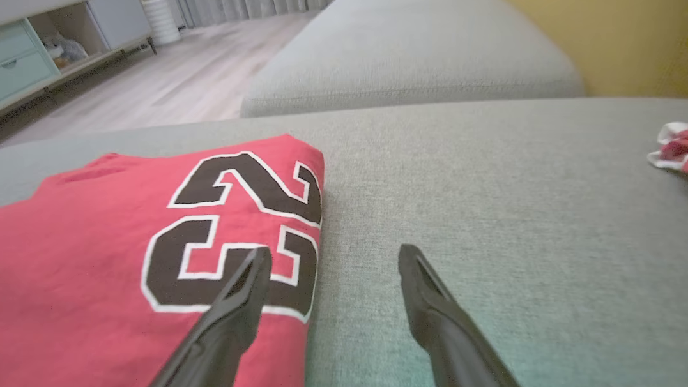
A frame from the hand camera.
If I'm looking through this camera, how far away is point 508,174 (inches)?
=> 8.3
What's the camera depth reading for point 654,69 (inches)?
=> 16.7
which is deeper point 298,43 or point 301,370
=> point 298,43
camera to point 545,13 longer than camera to point 81,370? Reply YES or NO.
=> YES
How far is point 162,324 from where the picture was taken (inches)?
=> 4.5
Estimate the true distance between point 508,174 and point 545,13. Answer in inches.
=> 27.7
How far do you reckon point 301,370 is from point 162,324 (inches)?
=> 2.3
distance from point 81,370 to point 298,43 (inches)?
=> 27.4
